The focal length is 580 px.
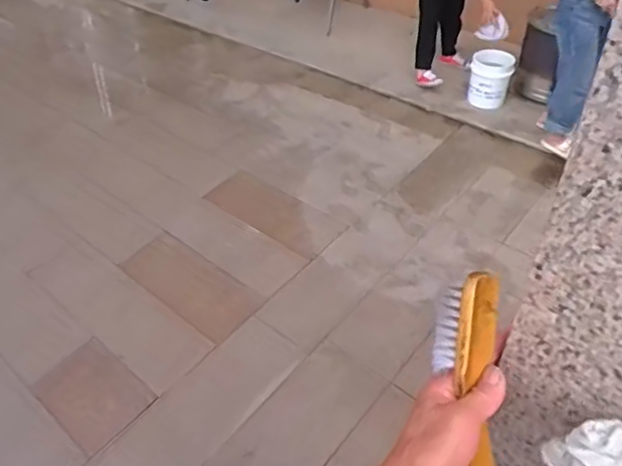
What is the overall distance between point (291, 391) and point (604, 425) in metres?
1.887

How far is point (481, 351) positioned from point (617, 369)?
8.8 cm

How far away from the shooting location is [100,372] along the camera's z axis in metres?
2.317

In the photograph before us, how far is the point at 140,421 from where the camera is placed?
6.935 ft

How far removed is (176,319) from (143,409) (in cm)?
41.0

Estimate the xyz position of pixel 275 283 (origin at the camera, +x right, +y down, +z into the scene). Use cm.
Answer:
(-16.6, 21.4, 257.4)

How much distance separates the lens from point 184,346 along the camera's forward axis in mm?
2388

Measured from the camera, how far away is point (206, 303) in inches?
99.17

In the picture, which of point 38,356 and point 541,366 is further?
point 38,356

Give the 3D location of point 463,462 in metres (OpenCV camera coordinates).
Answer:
(0.104, 0.158, 0.439)

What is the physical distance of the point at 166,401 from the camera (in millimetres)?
2168

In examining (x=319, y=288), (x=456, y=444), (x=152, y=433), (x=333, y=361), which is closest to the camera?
(x=456, y=444)

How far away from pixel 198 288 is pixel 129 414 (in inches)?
23.35

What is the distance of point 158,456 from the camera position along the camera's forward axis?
2013mm

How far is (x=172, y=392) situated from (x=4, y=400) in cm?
69.8

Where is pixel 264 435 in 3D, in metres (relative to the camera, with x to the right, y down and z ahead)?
(-0.163, 0.655, 1.985)

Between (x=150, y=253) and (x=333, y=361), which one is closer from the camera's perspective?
(x=333, y=361)

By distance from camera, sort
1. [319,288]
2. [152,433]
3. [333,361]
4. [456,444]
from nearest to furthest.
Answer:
[456,444], [152,433], [333,361], [319,288]

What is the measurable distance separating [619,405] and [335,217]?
244.6 centimetres

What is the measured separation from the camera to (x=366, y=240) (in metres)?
2.742

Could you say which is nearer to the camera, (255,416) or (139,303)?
(255,416)

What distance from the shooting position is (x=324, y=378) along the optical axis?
2.283m

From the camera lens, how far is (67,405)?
2275 millimetres
